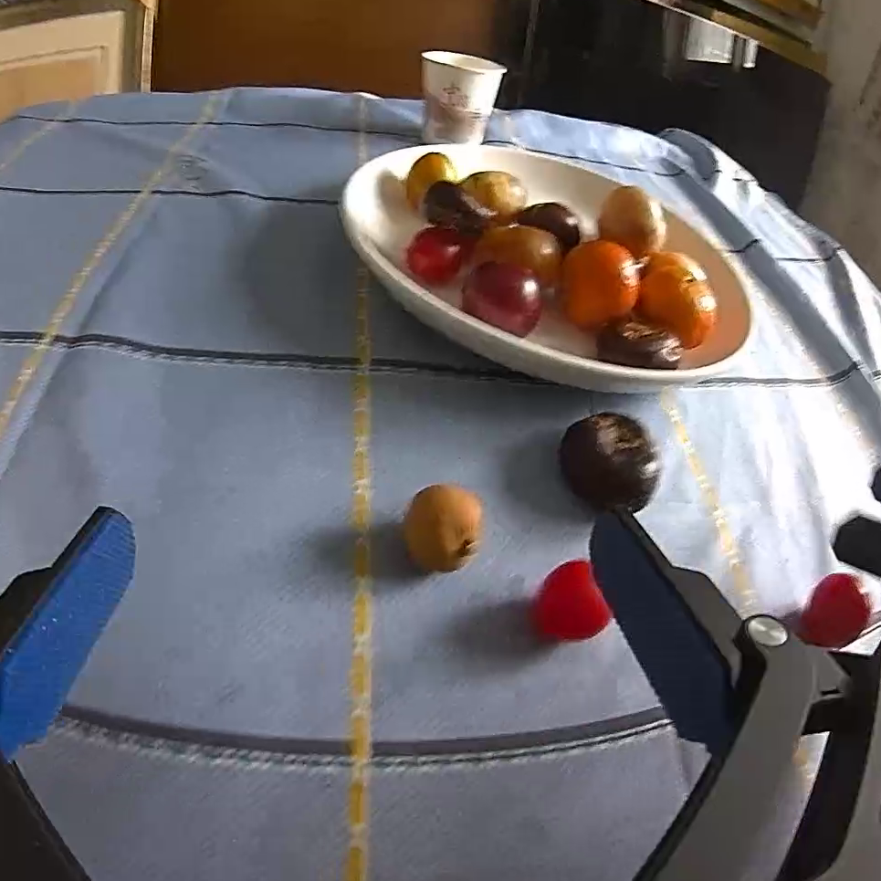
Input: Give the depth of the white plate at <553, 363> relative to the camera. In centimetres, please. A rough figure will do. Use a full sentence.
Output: The camera sees the white plate at <553, 363> at a depth of 22 cm.
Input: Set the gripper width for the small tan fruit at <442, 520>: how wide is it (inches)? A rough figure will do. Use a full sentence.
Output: A grasp on the small tan fruit at <442, 520> requires a jaw opening of about 1 in.
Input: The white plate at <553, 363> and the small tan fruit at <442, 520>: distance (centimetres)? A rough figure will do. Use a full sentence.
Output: Going straight from the white plate at <553, 363> to the small tan fruit at <442, 520> covers 9 cm.
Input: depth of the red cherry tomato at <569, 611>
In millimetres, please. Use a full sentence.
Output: The red cherry tomato at <569, 611> is at a depth of 154 mm.
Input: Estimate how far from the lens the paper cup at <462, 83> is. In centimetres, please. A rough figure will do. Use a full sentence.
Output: The distance from the camera to the paper cup at <462, 83> is 44 cm.
